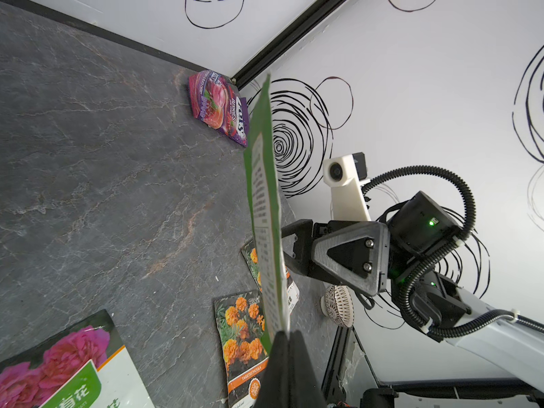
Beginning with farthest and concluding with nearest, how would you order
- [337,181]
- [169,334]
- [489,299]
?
1. [489,299]
2. [169,334]
3. [337,181]

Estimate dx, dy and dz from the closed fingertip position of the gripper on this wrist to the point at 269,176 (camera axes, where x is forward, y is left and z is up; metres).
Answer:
(0.004, 0.007, 0.063)

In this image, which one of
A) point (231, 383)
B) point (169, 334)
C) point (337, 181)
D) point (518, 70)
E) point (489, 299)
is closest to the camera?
point (337, 181)

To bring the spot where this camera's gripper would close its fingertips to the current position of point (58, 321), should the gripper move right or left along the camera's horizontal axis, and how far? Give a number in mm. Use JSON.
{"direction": "left", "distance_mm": 198}

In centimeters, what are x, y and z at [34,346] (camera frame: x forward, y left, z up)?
(20.2, 19.7, -11.1)

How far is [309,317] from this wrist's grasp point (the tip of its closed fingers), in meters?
0.50

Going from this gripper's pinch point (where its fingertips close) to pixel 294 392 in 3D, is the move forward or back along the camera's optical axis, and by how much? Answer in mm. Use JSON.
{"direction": "back", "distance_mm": 34}

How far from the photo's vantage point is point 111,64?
0.36m

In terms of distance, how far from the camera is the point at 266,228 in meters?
0.11

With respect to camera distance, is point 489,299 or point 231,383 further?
point 489,299

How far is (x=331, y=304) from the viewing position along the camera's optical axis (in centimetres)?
55.3

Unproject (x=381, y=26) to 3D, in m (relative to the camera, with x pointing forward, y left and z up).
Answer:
(0.522, -0.260, 0.391)

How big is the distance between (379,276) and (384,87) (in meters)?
0.50

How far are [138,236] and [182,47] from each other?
0.40m

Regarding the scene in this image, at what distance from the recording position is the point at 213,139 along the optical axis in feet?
1.60

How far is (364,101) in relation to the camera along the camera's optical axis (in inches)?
22.40

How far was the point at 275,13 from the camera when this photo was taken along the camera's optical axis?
53.3 cm

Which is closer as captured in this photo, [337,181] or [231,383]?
[337,181]

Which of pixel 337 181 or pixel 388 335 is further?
pixel 388 335

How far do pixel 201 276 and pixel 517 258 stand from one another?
2.270ft

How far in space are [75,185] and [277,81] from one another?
21.70 inches

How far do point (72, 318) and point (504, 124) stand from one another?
30.30 inches

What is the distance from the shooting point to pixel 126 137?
0.33 m

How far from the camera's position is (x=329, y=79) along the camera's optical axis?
59.6cm

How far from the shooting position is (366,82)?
56.0 cm

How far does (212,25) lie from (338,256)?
50.7cm

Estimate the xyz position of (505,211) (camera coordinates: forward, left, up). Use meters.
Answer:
(0.485, -0.533, -0.016)
